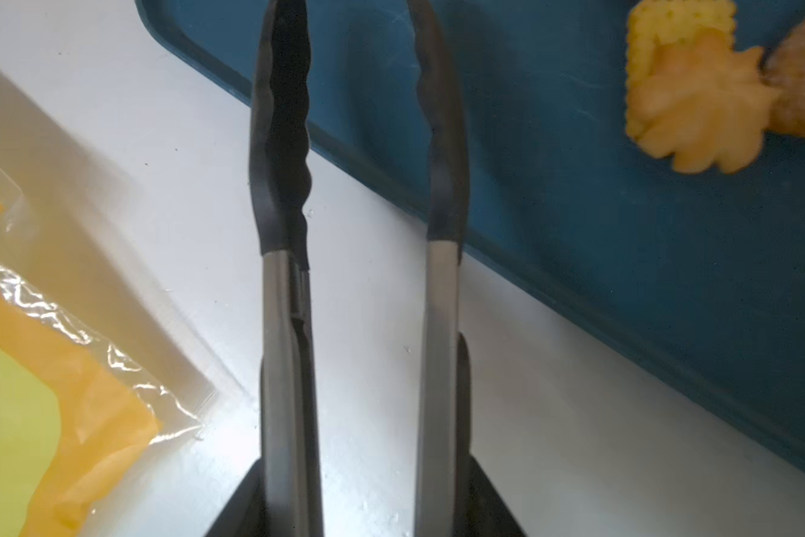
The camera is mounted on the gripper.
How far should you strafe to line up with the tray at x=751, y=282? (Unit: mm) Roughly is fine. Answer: right: 140 mm
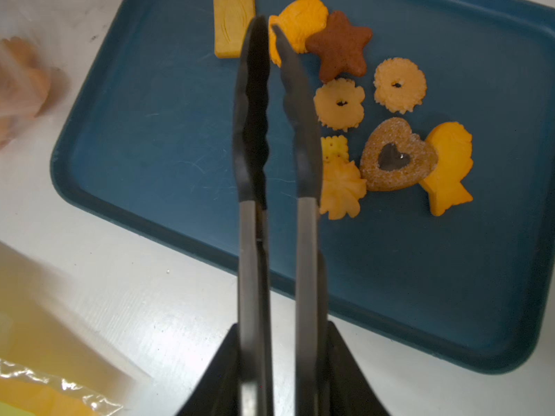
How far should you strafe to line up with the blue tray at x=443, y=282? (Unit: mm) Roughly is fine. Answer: right: 122 mm
